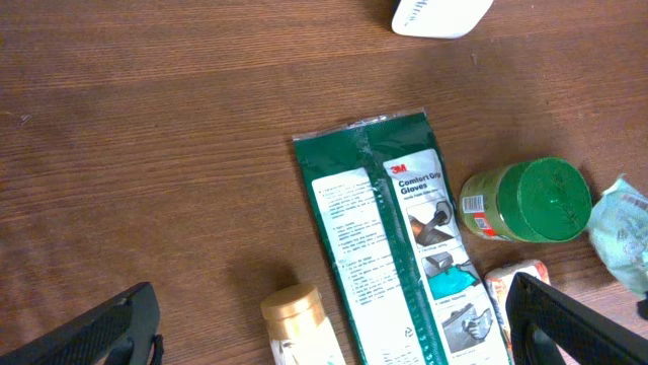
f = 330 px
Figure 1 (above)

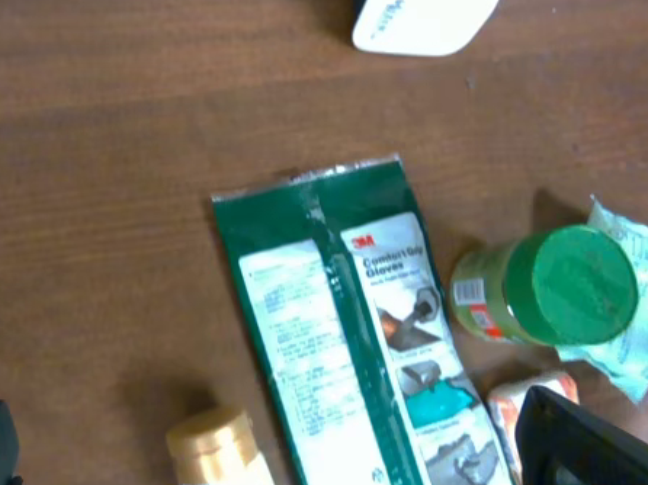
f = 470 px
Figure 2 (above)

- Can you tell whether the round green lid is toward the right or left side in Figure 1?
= right
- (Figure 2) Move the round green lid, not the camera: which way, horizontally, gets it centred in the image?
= left
